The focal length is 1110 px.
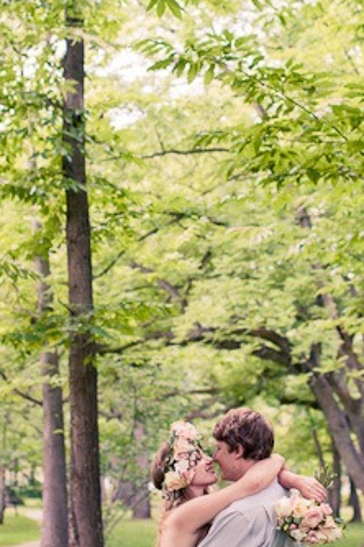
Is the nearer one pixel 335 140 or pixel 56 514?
pixel 335 140

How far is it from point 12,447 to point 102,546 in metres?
21.8

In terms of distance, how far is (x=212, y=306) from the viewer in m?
21.0

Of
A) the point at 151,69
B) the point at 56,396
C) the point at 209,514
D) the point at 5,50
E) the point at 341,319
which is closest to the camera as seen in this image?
the point at 209,514

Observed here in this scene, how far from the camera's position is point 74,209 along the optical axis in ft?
44.7

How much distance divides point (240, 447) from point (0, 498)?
126ft

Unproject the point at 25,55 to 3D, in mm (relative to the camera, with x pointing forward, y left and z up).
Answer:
(12158, 1717, 2393)

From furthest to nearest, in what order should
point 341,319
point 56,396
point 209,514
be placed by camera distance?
point 56,396
point 341,319
point 209,514

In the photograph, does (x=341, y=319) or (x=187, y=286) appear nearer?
(x=341, y=319)

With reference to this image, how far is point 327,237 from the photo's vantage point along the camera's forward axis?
13.1m

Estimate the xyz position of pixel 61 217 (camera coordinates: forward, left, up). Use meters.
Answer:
(14.30, 1.55, 0.72)

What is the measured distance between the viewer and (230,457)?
15.4ft

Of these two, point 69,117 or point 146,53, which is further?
point 69,117

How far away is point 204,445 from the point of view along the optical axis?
16.5ft

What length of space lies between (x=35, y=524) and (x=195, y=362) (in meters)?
23.5

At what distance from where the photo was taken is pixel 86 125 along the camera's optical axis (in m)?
13.8

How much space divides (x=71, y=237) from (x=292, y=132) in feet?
19.9

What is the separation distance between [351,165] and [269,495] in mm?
3722

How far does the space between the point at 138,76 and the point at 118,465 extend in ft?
23.3

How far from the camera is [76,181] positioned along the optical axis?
13.0 meters

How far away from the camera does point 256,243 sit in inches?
744

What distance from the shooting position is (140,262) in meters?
20.9

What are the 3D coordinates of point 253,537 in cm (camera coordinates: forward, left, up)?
(457, -29, -108)
